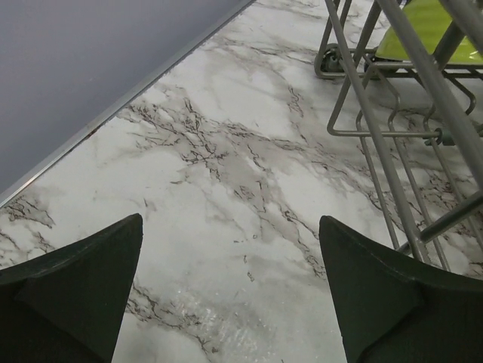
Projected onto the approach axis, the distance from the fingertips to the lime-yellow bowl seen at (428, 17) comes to 13 cm.
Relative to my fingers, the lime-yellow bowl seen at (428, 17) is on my right.
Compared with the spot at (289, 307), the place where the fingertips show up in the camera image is higher.
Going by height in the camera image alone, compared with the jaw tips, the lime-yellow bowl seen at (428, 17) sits higher.
